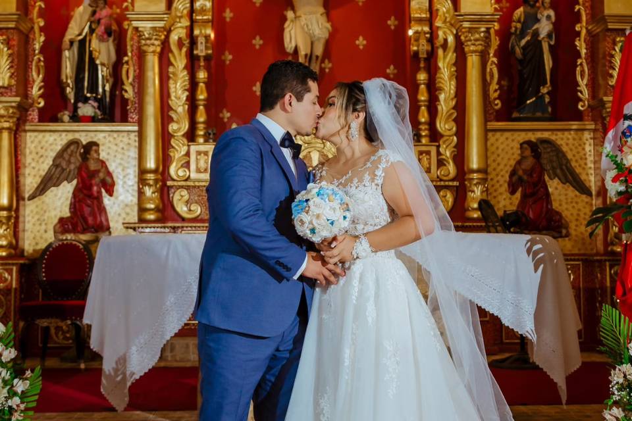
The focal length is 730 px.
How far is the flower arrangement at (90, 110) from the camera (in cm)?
762.1
